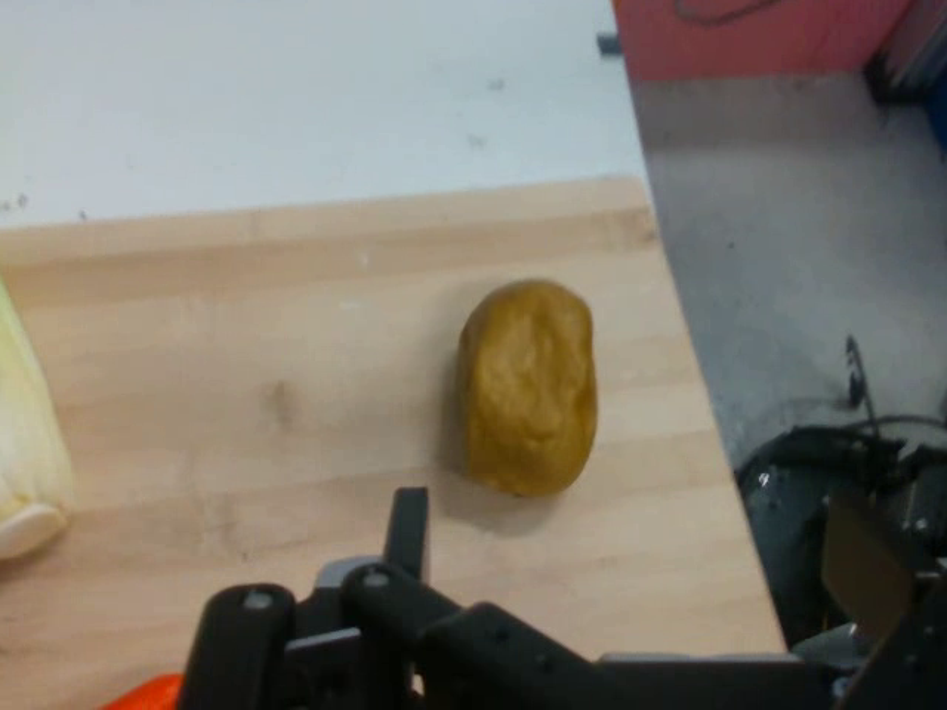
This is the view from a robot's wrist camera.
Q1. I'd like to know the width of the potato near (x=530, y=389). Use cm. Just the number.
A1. 5.7

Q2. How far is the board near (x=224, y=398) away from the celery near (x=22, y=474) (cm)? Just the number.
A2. 8.5

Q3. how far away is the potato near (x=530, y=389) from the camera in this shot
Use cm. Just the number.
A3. 35.2

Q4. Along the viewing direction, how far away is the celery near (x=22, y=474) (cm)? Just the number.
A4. 32.6

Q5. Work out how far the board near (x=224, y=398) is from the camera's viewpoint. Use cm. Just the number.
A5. 38.6

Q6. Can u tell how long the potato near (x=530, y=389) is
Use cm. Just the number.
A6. 9.1

